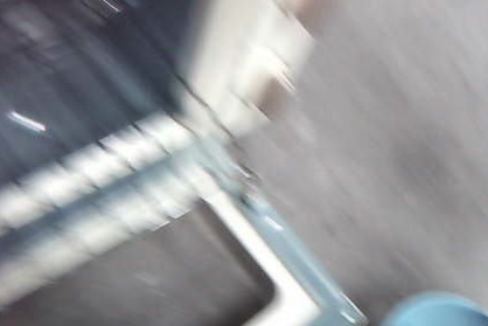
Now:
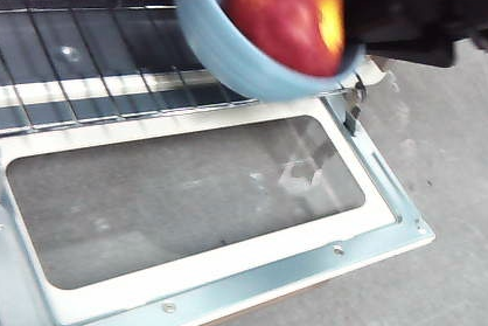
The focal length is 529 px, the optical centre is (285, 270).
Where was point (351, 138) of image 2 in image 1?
[252, 216]
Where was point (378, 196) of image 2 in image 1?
[295, 285]
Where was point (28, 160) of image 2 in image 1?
out of view
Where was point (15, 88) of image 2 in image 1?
out of view
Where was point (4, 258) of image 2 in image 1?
out of view
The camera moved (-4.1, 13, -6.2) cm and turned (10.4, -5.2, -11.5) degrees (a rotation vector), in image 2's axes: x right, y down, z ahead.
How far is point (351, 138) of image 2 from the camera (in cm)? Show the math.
In image 1: (252, 216)
Lens distortion: small
With the camera's turn undone = (252, 216) rotated by (-10.4, 5.2, 11.5) degrees = (302, 311)
Shift in y = 311 - 138 = 173 px
Pixels from centre = 311 - 270 = 41 px
Depth = (focal length * move down - pixels from centre * move ahead) / shift = (529 * 13 - 41 * (-6.2)) / 173 = (6877 - (-254.2)) / 173 = 7131.2 / 173 = 41.2 cm
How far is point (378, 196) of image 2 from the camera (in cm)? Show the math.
In image 1: (295, 285)
Lens distortion: small
With the camera's turn undone = (295, 285) rotated by (-10.4, 5.2, 11.5) degrees = (331, 389)
Shift in y = 389 - 196 = 193 px
Pixels from centre = 389 - 270 = 119 px
Depth = (focal length * move down - pixels from centre * move ahead) / shift = (529 * 13 - 119 * (-6.2)) / 193 = (6877 - (-737.8)) / 193 = 7614.8 / 193 = 39.5 cm
